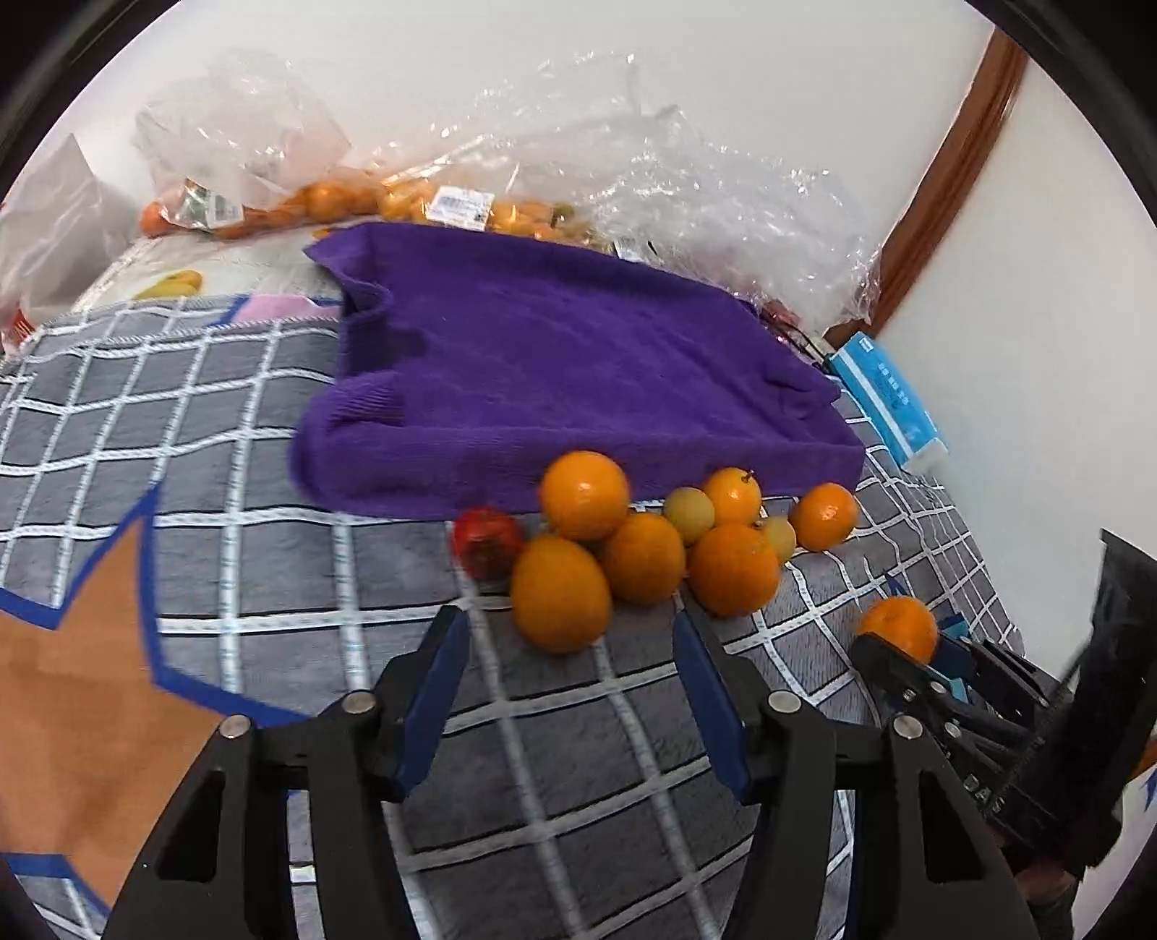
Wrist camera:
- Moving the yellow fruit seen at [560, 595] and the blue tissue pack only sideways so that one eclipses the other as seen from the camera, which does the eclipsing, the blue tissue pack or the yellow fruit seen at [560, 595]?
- the yellow fruit
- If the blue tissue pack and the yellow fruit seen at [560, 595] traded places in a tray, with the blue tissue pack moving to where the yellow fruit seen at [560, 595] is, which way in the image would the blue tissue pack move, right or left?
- left
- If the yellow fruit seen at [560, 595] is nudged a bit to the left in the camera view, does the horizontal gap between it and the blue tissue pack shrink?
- no
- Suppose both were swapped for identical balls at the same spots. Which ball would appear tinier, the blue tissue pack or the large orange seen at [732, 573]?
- the blue tissue pack
